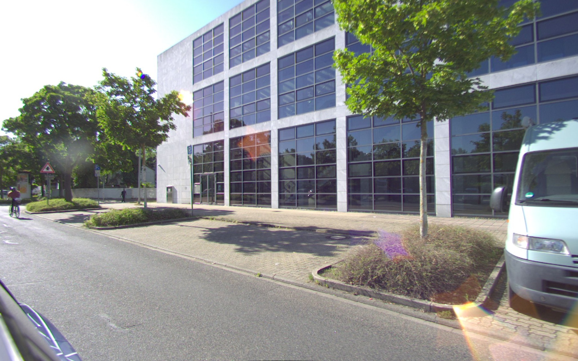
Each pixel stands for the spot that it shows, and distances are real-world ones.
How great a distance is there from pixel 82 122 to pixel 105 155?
12.8 feet

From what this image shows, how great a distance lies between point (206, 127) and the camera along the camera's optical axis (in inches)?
1017

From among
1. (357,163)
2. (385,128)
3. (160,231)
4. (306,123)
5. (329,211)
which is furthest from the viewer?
(306,123)

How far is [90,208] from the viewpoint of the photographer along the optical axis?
882 inches

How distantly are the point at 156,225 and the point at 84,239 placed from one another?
339 cm

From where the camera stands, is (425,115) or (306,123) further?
(306,123)

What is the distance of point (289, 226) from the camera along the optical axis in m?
11.2

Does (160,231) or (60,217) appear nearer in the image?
(160,231)

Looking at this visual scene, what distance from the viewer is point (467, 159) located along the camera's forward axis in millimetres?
12978

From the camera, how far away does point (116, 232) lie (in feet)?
36.8

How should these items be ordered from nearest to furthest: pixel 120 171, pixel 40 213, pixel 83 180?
pixel 40 213, pixel 120 171, pixel 83 180

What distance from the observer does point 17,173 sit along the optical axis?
44.5m

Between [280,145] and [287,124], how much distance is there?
4.83 feet

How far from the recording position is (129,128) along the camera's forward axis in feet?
46.0

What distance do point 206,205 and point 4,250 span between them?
1783 centimetres

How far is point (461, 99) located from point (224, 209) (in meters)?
18.2

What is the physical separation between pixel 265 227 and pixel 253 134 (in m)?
11.6

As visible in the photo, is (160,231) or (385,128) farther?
(385,128)

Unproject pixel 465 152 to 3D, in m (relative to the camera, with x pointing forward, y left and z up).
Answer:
(13.08, -7.87, 1.15)

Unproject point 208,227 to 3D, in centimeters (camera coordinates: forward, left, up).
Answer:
(1197, 303, -187)

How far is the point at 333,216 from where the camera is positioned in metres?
14.8

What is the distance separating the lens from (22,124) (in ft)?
66.2

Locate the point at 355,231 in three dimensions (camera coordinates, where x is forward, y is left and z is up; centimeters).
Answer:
(981, -231, -165)
